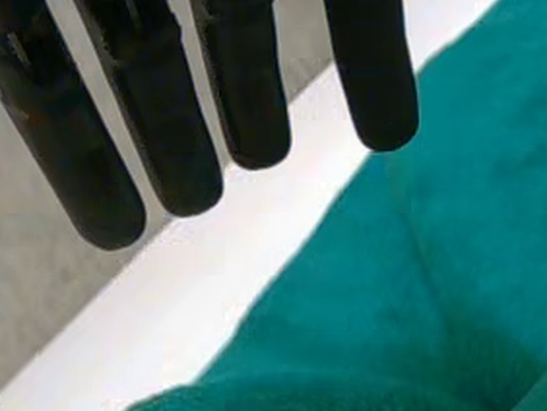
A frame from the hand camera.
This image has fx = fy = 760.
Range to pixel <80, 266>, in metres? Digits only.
0.66

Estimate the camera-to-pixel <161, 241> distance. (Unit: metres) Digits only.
0.66

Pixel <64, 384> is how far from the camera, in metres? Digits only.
0.55

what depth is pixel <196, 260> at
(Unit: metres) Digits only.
0.56

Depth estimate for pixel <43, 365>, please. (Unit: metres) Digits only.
0.62

